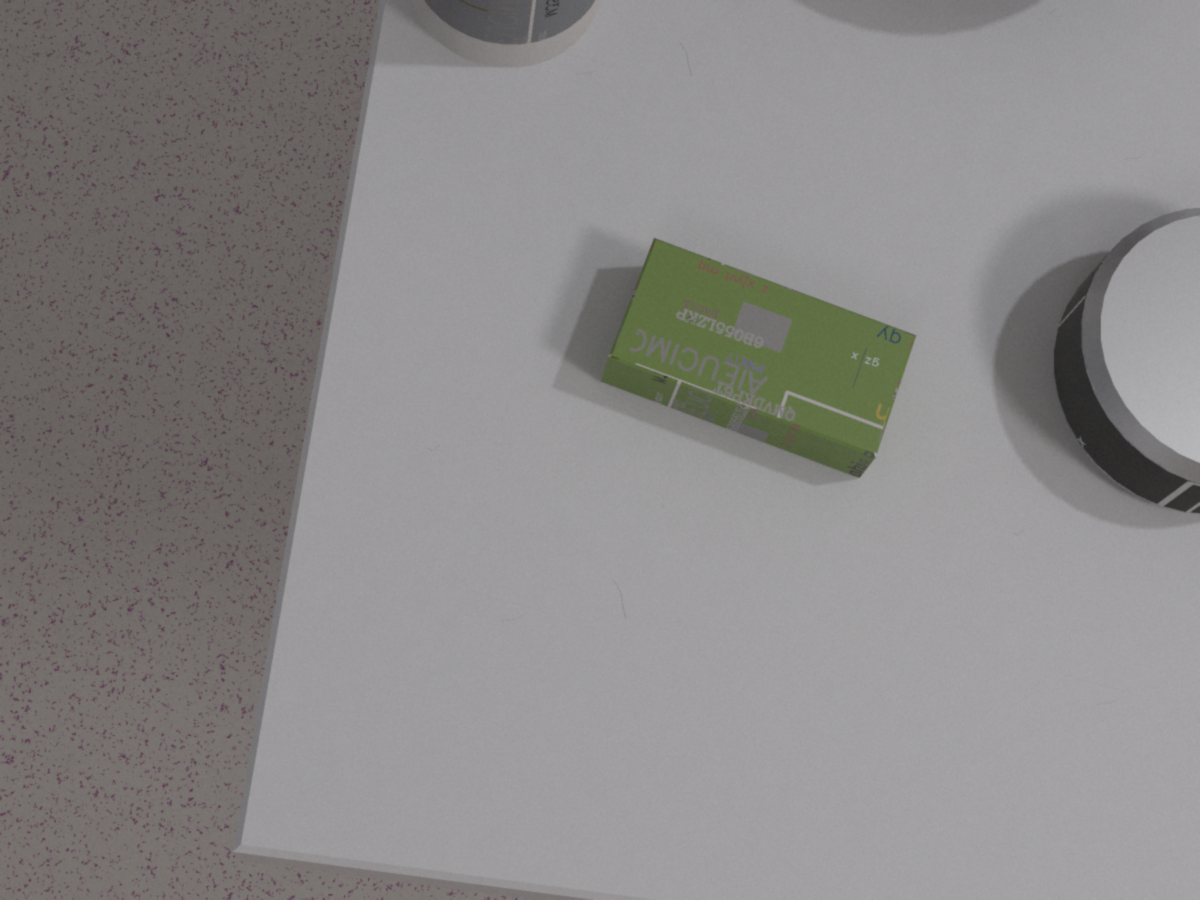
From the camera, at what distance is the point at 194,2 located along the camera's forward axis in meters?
1.626

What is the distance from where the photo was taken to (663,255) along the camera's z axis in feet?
1.923

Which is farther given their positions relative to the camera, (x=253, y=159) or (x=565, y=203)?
(x=253, y=159)

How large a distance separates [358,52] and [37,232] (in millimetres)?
286

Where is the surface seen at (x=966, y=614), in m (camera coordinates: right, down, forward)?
(0.104, 0.047, 0.588)

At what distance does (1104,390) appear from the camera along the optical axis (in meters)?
0.576

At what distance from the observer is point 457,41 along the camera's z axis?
61.5 cm

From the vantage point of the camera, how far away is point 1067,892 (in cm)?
56.8

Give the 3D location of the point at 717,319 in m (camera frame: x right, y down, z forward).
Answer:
(0.033, -0.037, 0.582)

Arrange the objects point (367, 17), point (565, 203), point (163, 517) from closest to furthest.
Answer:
point (565, 203) → point (163, 517) → point (367, 17)

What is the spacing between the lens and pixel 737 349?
1.903ft

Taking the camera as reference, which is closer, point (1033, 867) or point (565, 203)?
point (1033, 867)

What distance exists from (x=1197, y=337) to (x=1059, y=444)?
5.1 centimetres

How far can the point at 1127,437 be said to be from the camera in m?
0.575

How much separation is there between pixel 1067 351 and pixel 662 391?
118mm

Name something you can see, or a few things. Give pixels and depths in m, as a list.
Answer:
- box (759, 358): 0.580 m

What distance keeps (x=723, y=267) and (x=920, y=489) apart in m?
0.086

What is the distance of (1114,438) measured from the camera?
0.581m
